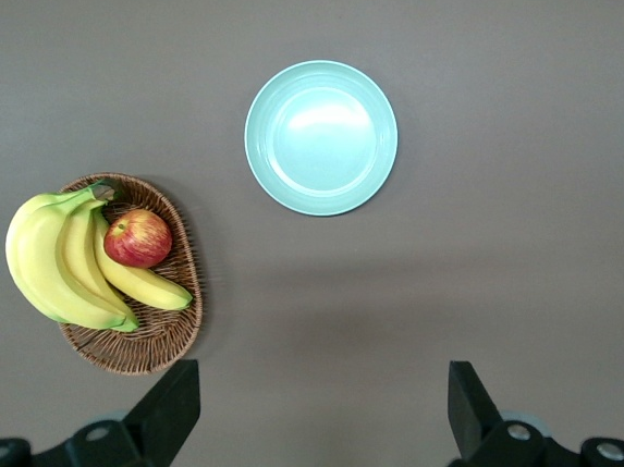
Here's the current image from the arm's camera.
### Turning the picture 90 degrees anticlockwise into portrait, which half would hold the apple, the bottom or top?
Bottom

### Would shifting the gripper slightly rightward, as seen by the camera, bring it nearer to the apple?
No

